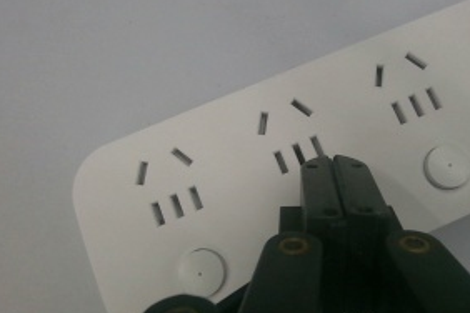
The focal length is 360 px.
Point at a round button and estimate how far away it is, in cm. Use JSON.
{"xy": [447, 162], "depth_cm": 11.6}
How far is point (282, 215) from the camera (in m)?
0.10
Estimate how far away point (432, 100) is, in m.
0.12
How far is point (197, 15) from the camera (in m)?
0.16
